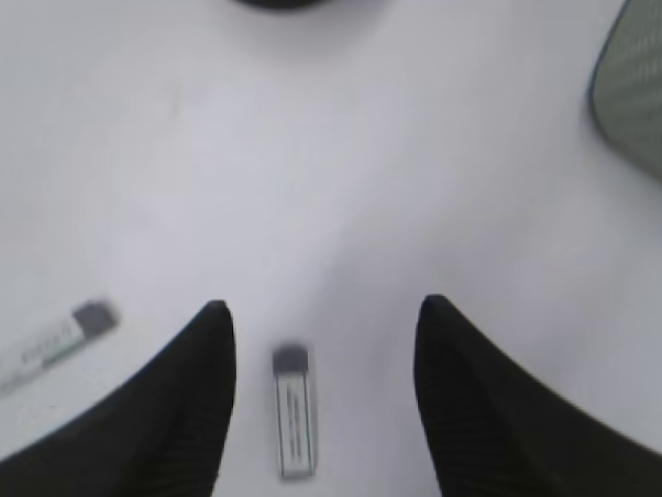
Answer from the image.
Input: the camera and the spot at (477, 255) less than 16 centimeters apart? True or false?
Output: False
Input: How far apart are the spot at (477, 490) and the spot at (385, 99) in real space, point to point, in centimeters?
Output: I'd say 18.1 centimeters.
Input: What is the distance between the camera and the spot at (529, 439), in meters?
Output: Estimated at 0.070 meters.
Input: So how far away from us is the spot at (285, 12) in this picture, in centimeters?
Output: Estimated at 22.9 centimeters.
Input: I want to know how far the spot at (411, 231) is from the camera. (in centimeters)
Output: About 23.8 centimeters.
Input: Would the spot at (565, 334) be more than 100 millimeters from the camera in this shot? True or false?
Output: True
